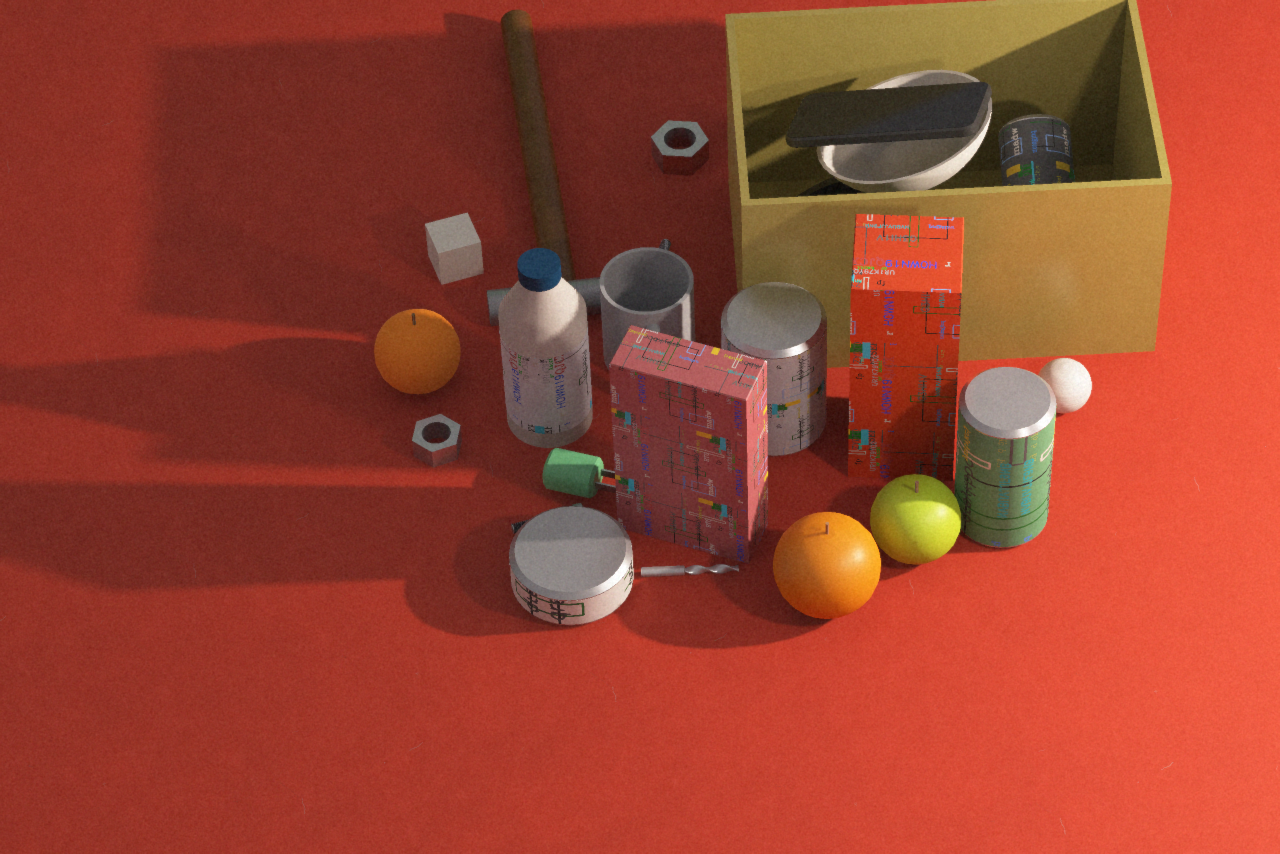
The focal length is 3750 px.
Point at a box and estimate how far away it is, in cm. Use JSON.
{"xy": [904, 345], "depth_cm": 255.7}
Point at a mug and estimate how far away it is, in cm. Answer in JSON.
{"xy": [646, 296], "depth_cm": 274.9}
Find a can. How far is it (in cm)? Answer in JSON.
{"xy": [1004, 456], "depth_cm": 253.8}
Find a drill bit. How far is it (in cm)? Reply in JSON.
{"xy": [684, 570], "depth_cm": 260.2}
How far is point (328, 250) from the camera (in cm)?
283.1
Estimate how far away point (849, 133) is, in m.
2.682
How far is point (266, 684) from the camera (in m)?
2.554
